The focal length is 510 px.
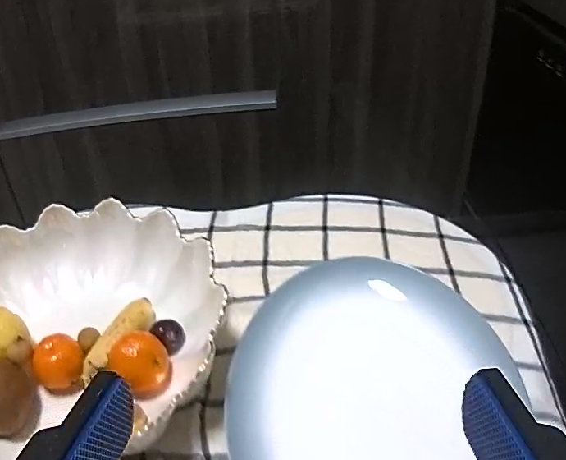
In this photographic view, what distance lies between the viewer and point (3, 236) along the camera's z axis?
0.46 metres

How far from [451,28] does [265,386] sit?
0.78 metres

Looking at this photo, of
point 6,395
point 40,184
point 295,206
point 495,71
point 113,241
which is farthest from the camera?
point 40,184

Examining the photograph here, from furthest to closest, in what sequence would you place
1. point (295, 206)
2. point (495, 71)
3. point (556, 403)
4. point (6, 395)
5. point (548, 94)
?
1. point (495, 71)
2. point (548, 94)
3. point (295, 206)
4. point (556, 403)
5. point (6, 395)

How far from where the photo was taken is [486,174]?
0.96 m

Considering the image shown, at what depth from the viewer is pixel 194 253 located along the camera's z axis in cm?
44.4

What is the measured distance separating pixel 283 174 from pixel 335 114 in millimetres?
171

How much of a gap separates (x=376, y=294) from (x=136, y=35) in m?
0.66

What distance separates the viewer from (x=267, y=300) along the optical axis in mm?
441

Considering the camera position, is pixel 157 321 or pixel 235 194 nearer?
pixel 157 321

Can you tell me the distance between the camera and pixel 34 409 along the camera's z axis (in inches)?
14.52

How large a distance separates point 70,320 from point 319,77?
2.177ft

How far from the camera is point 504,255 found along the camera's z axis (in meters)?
0.92

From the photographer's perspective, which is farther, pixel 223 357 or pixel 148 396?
pixel 223 357

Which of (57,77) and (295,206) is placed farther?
(57,77)

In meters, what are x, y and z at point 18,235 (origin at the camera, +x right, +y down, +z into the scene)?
(-0.269, 0.005, 0.466)

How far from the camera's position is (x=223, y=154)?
101.4 centimetres

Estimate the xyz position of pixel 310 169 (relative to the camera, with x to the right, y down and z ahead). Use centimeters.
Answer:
(5.7, -12.6, 105.7)

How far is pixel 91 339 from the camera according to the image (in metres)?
0.41

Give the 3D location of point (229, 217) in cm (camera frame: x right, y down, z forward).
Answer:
(-6.1, -1.4, 57.0)

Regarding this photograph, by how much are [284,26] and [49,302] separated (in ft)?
2.06

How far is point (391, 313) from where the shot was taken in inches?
17.60

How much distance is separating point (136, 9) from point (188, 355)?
0.66m
